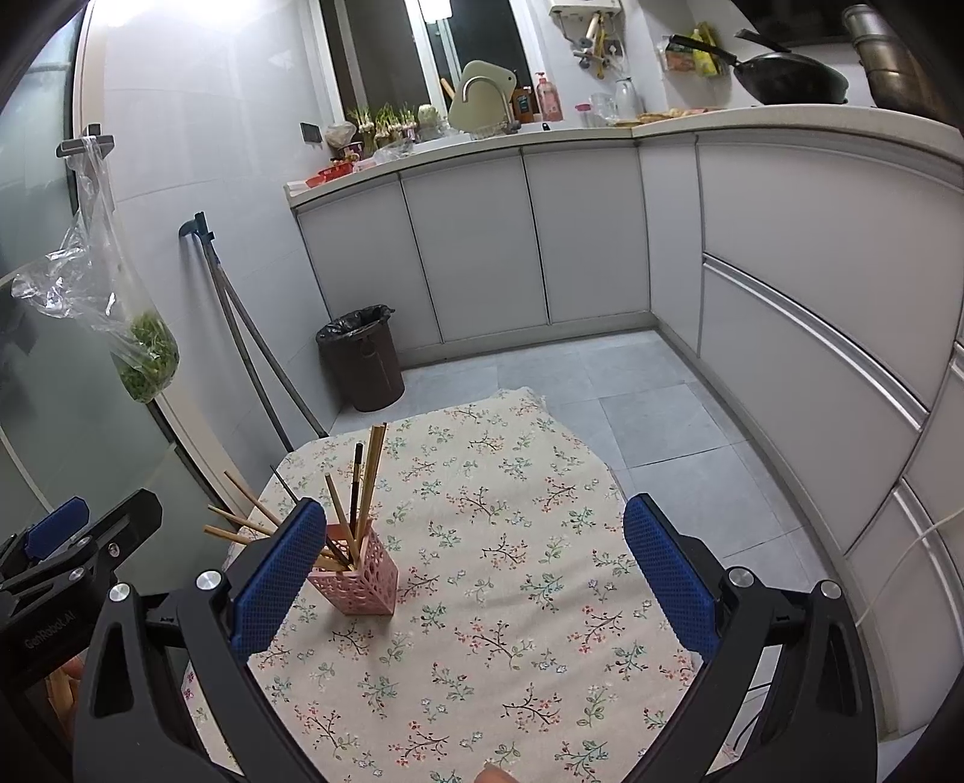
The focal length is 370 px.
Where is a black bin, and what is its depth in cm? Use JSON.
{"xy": [356, 346], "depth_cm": 113.3}
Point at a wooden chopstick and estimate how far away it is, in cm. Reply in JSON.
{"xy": [222, 512], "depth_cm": 29.3}
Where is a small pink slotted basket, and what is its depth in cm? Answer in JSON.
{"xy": [366, 591], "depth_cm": 34.9}
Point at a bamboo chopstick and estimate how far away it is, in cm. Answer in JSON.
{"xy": [353, 545], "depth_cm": 36.5}
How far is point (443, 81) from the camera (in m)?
1.34
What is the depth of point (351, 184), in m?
1.05
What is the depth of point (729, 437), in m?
0.81
